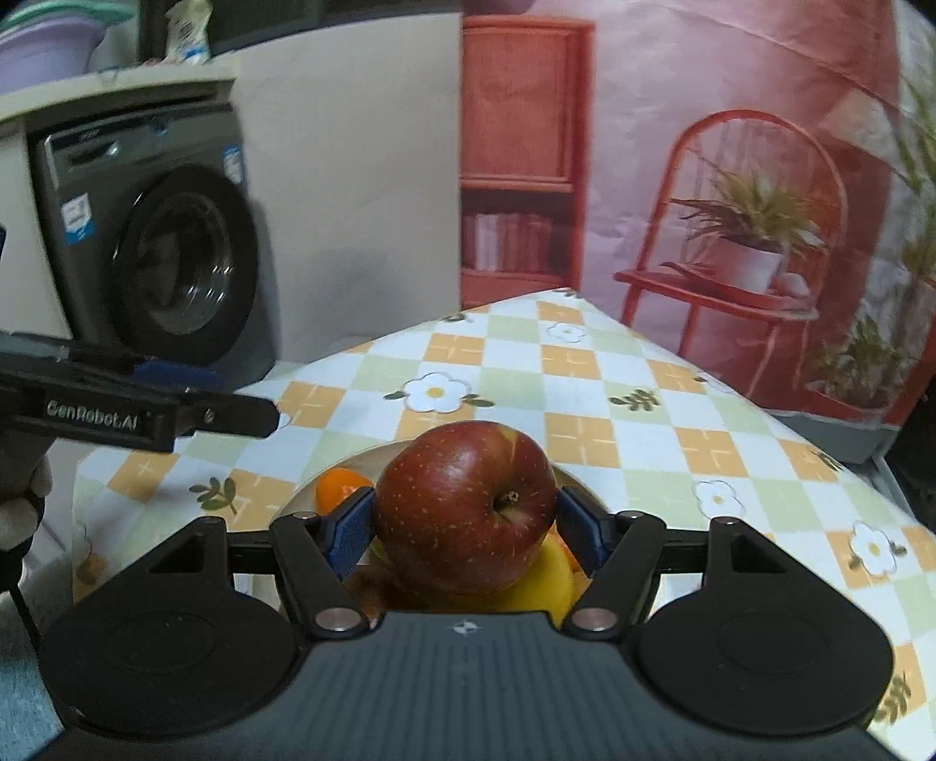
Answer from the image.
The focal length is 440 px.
1. Width across the dark red apple seen at (465, 507), please. Give it in centimeters. Digits only.
5.3
2. Which of the dark red apple seen at (465, 507) and the lemon seen at (546, 579) is the camera farther from?
lemon
3. Let me know the depth of the washing machine seen at (169, 252). Give it in centimeters. Digits only.
88.5
